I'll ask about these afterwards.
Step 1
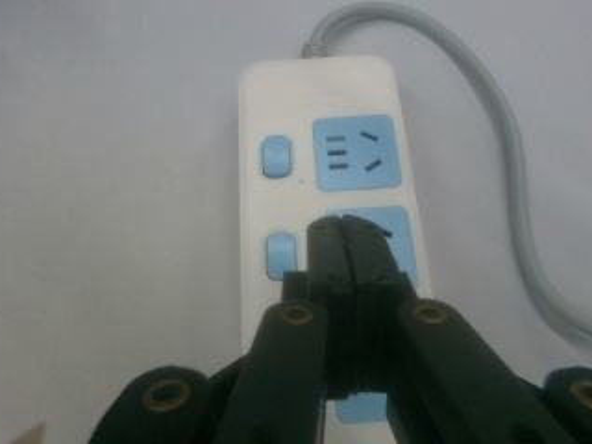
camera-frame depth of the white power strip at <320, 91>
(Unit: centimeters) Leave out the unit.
17.7

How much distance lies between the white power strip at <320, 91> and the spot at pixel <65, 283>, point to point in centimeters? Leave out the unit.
14.2

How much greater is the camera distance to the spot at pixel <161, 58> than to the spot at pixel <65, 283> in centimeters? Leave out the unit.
4.0

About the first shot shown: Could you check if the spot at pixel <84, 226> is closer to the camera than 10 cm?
no

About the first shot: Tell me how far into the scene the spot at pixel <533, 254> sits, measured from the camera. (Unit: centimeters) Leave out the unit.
17.4

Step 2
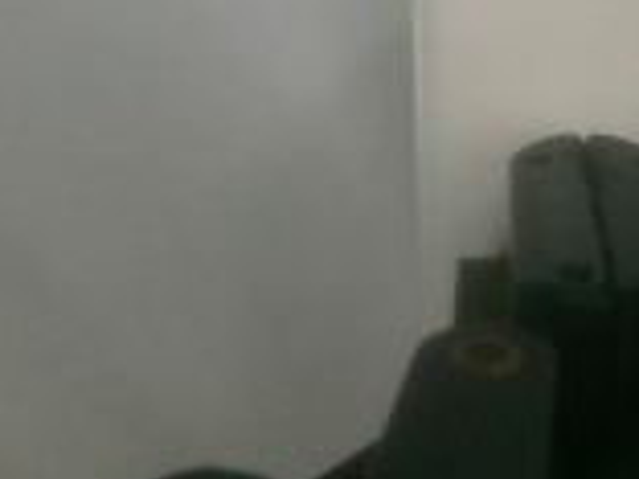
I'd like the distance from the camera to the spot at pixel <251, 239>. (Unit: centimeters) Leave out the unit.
14.5

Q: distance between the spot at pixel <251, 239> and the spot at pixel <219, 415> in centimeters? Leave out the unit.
2.8

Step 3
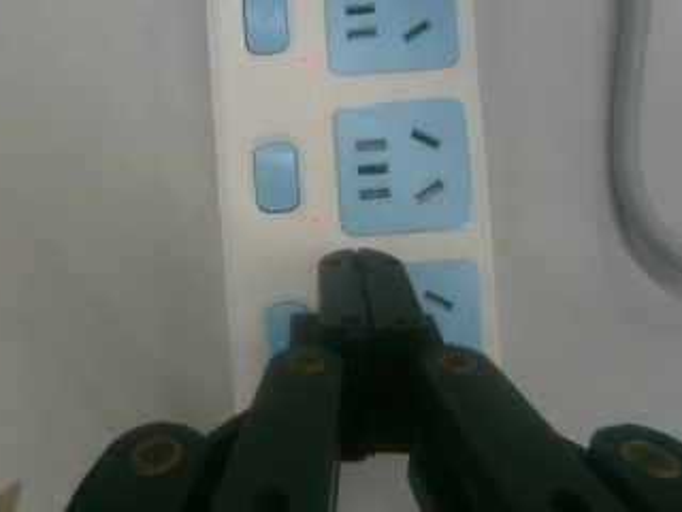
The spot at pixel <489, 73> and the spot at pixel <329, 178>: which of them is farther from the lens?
spot at pixel <489, 73>

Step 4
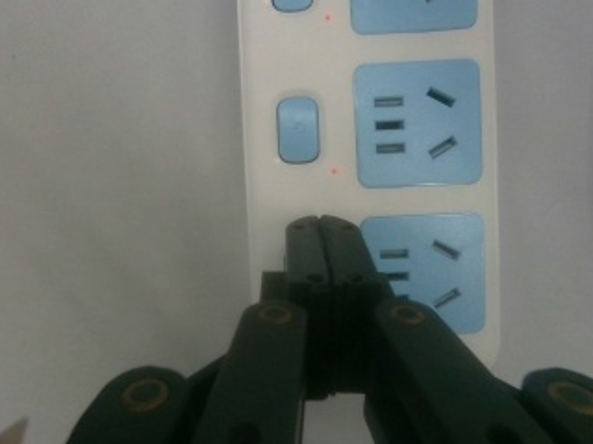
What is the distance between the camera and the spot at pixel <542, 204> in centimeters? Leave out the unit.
14.2

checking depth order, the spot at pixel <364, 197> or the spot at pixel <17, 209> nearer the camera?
spot at pixel <364, 197>

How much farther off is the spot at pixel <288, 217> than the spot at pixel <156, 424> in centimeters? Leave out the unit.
6.4

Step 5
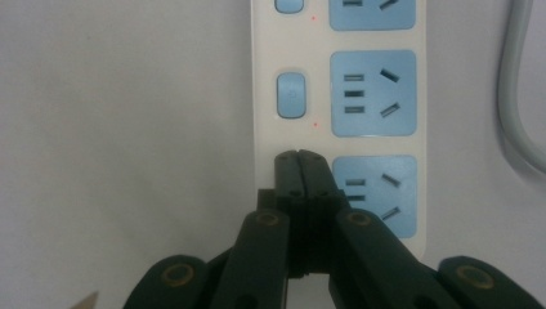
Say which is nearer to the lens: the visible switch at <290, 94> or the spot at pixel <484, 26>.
visible switch at <290, 94>

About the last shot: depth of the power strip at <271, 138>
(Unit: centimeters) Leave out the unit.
11.4

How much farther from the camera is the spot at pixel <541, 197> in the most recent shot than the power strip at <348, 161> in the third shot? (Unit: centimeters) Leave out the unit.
2.2

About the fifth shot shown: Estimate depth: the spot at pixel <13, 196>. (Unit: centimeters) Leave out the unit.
14.4

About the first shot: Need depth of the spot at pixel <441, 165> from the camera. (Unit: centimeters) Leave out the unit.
19.5

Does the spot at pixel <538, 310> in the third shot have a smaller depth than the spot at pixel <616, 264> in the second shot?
no

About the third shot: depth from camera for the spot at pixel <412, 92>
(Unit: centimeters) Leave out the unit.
12.2

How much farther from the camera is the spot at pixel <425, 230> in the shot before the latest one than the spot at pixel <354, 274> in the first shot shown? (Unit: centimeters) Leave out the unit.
3.0

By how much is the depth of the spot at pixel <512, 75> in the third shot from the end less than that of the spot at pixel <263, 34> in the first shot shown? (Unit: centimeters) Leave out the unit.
7.2

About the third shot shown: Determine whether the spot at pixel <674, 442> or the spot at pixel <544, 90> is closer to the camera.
spot at pixel <674, 442>

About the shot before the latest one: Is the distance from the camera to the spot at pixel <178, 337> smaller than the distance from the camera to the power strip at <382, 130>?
no

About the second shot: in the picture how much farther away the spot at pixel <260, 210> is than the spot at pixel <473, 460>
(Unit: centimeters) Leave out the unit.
8.3

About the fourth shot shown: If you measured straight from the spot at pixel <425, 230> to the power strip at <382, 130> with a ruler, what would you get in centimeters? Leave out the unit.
3.0

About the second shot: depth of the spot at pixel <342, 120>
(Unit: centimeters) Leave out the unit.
14.1

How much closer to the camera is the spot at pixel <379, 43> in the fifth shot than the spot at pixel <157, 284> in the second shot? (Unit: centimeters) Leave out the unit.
3.7

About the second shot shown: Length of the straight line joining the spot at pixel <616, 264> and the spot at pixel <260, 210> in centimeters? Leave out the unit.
7.8

